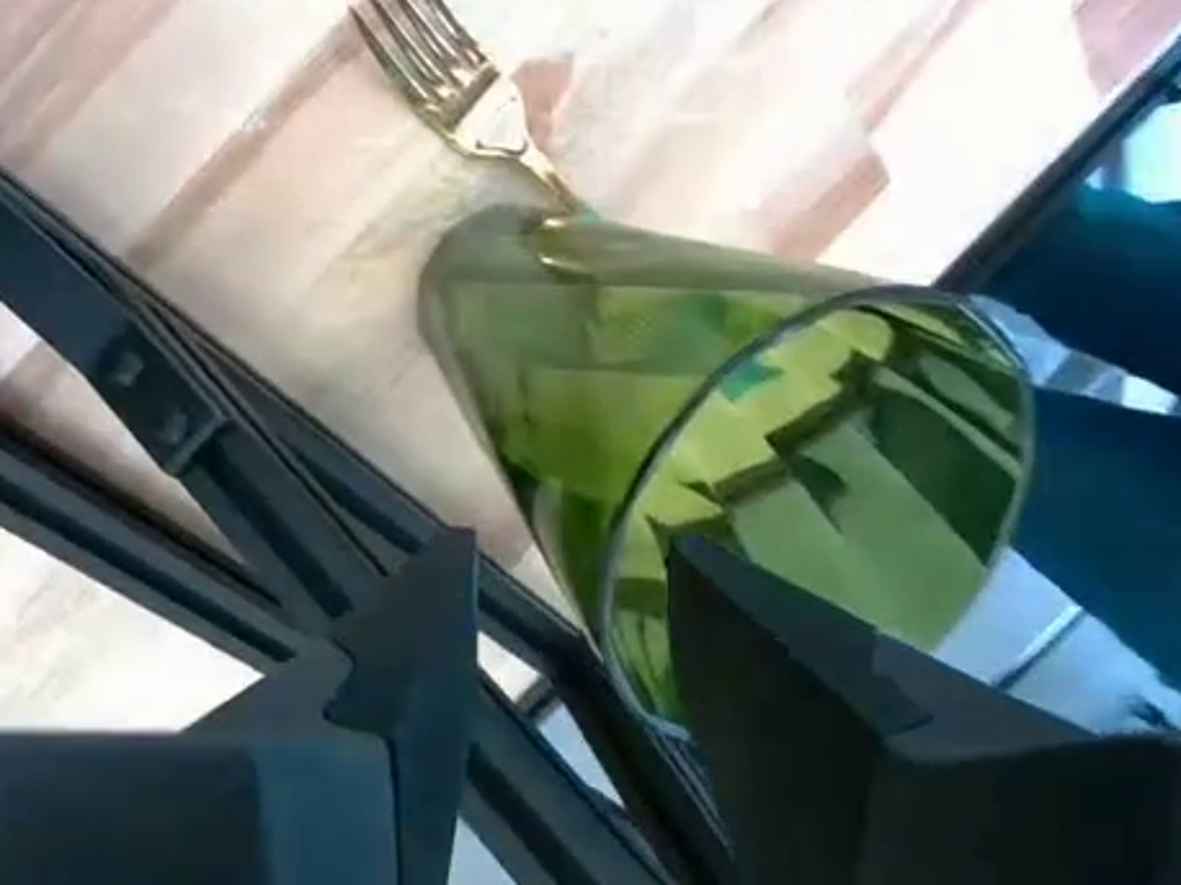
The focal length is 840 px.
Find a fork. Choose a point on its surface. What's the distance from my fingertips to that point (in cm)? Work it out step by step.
Where the fingertips would meet: pixel (584, 575), depth ≈ 11.0 cm
Fork: pixel (452, 83), depth ≈ 24.1 cm
Forward = object depth - fingertip depth = 24.1 - 11.0 = 13.1 cm
Right of the fingertips ≈ -2.6 cm
Down from the fingertips ≈ -11.9 cm
Total distance = √(forward² + right² + down²) = √(13.1² + (-2.6)² + (-11.9)²) = 17.9 cm
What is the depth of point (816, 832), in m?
0.067
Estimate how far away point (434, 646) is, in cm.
7.1
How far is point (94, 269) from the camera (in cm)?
20.1
